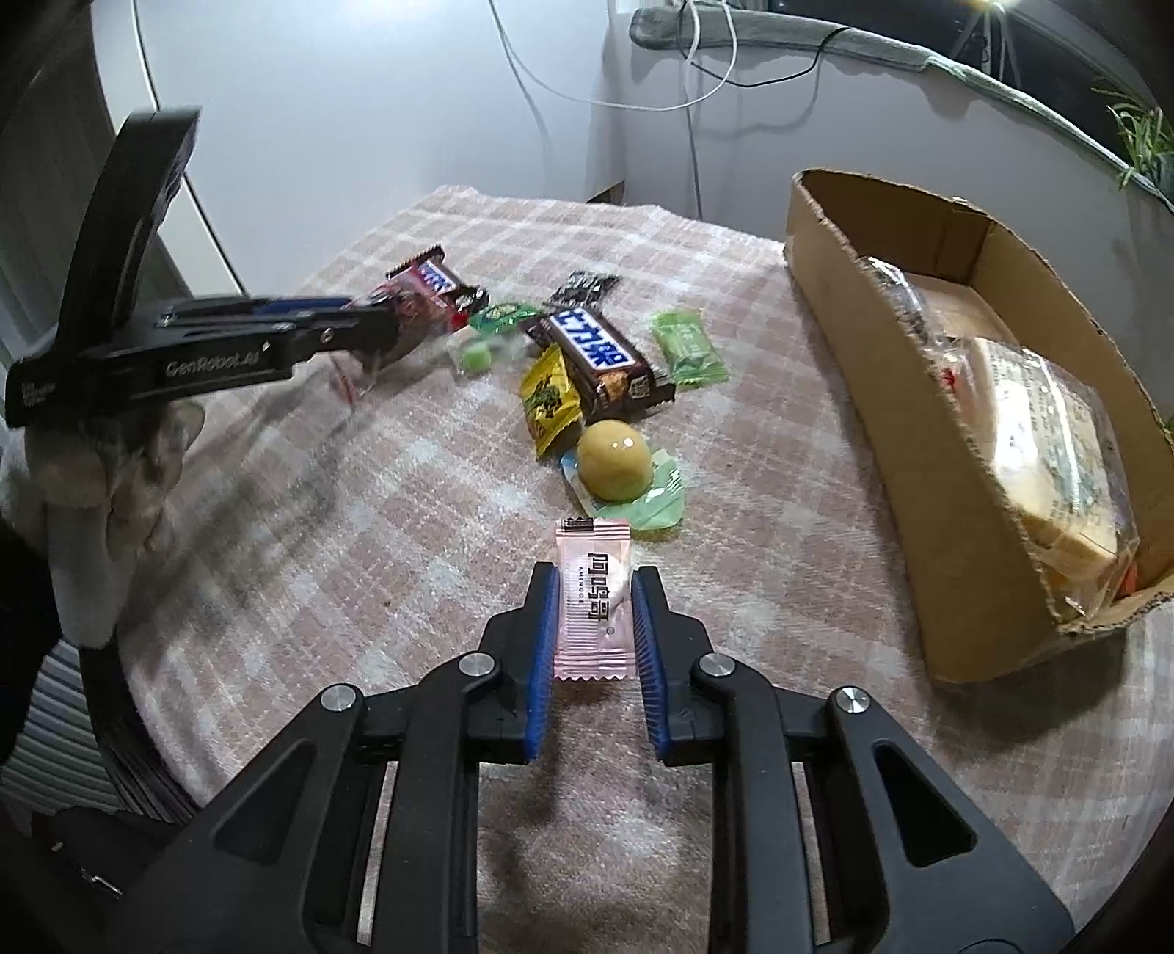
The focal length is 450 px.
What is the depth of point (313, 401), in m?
0.210
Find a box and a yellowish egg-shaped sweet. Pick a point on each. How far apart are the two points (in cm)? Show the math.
Box: at (899, 220), depth: about 20.4 cm
Yellowish egg-shaped sweet: at (613, 452), depth: about 15.1 cm
Gap in the image plane: about 23.9 cm
Depth gap = 20.4 - 15.1 = 5.3 cm
Total distance = sqrt(gap in the image plane^2 + depth gap^2) = sqrt(23.9^2 + 5.3^2) = 24.5 cm
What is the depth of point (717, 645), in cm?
12.4
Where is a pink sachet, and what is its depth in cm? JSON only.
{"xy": [596, 647], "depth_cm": 11.2}
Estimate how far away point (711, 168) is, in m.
0.574
